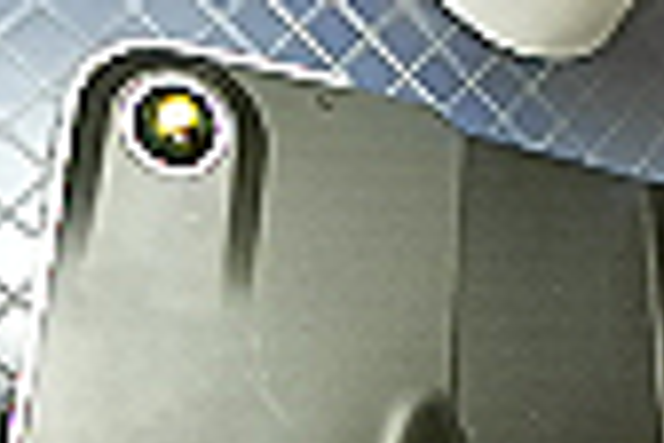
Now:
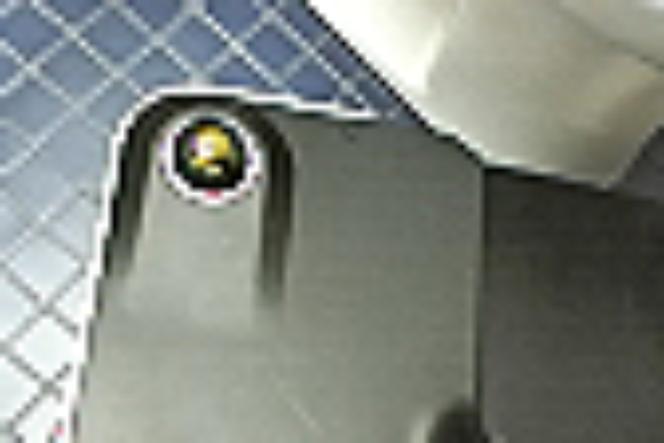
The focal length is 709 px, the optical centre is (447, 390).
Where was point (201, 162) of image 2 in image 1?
[165, 130]
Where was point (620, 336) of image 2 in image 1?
[593, 321]
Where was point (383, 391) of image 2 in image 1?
[356, 380]
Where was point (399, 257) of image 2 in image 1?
[374, 237]
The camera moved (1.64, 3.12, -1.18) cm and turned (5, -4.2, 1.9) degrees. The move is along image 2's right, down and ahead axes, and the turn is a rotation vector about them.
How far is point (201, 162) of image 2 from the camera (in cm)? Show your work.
Same point in image 1: (165, 130)
Lens distortion: small
With the camera's turn undone = (165, 130) rotated by (-5, 4.2, -1.9) degrees = (223, 212)
Disparity in y = 212 - 162 = 50 px
Pixels from centre = 212 - 390 = -178 px
Depth = (focal length · move down - pixels from centre · move ahead) / disparity = (709 · 3.12 - (-178) · (-1.18)) / 50 = (2212.08 - 210.04) / 50 = 2002.04 / 50 = 40.0 cm
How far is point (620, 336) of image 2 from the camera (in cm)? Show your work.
Same point in image 1: (593, 321)
Lens distortion: small
With the camera's turn undone = (593, 321) rotated by (-5, 4.2, -1.9) degrees = (646, 377)
Disparity in y = 377 - 336 = 41 px
Pixels from centre = 377 - 390 = -13 px
Depth = (focal length · move down - pixels from centre · move ahead) / disparity = (709 · 3.12 - (-13) · (-1.18)) / 41 = (2212.08 - 15.34) / 41 = 2196.74 / 41 = 53.6 cm
